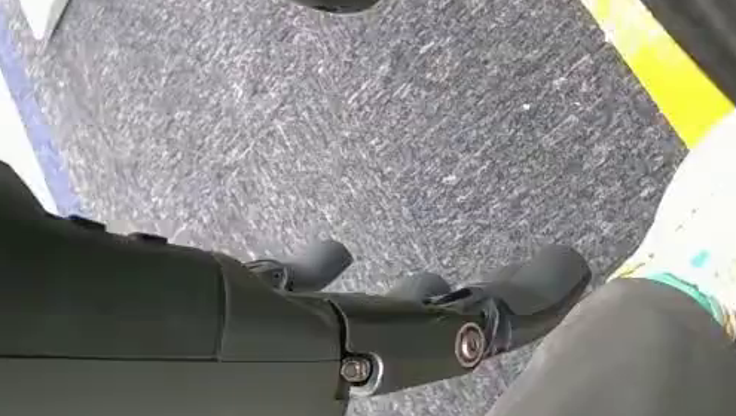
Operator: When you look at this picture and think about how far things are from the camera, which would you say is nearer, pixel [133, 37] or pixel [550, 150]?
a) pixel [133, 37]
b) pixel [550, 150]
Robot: b
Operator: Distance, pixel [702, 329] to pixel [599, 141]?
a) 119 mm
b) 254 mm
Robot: b
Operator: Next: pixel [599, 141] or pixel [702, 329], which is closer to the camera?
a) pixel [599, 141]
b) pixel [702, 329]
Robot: b
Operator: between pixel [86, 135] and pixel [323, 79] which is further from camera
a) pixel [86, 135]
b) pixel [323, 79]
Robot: a
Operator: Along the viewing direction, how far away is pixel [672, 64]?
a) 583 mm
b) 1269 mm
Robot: a
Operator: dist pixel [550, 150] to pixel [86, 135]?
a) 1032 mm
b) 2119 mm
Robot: a
